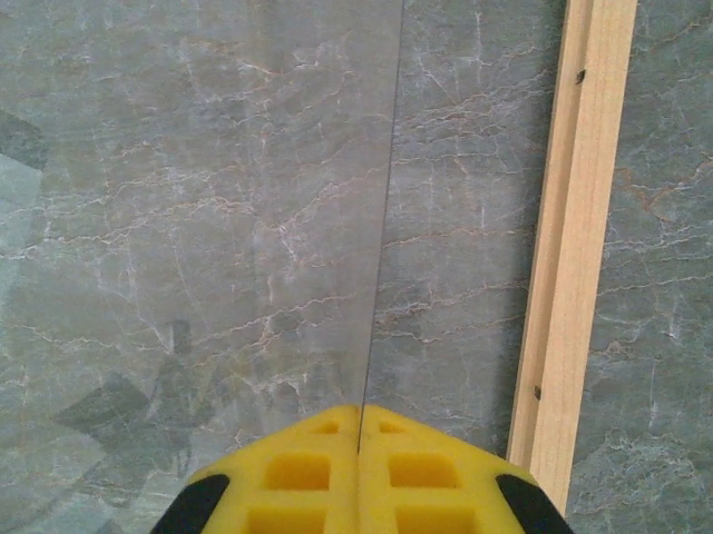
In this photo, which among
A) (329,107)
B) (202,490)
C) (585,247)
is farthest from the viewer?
(329,107)

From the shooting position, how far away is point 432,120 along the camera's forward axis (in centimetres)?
20.2

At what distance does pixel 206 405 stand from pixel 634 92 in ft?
0.823

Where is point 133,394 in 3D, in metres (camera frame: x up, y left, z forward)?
(-0.064, 0.111, 0.211)

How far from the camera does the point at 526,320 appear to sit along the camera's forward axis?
0.637 feet

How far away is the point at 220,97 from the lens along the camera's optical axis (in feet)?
0.668

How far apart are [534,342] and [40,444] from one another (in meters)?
0.241

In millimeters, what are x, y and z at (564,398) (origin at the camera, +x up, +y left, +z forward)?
(-58, -86, 183)

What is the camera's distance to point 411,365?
20.8 cm

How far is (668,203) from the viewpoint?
7.97 inches

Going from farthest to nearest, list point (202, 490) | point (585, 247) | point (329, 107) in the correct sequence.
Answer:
1. point (329, 107)
2. point (585, 247)
3. point (202, 490)

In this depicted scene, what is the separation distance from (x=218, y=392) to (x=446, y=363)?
0.110 metres

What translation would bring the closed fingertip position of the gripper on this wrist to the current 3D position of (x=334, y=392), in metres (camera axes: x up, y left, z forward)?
(-0.027, 0.013, 0.116)

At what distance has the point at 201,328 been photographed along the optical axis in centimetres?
20.9

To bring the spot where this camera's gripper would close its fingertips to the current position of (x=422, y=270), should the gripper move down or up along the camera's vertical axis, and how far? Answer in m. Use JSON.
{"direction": "up", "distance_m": 0.032}

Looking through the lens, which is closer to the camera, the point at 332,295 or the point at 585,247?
the point at 585,247

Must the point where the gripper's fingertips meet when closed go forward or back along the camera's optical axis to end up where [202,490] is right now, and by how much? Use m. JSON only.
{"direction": "back", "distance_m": 0.033}

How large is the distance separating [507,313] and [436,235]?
1.98 inches

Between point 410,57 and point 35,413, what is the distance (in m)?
0.250

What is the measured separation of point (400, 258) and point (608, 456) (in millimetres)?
140

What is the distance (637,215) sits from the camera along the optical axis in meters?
0.203

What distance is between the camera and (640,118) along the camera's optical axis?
0.201 meters

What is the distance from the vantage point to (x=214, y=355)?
0.209 meters

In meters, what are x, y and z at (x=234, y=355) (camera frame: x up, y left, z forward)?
(-0.044, 0.061, 0.209)

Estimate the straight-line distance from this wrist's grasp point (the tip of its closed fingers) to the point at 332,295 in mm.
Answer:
116

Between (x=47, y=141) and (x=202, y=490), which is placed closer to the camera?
(x=202, y=490)
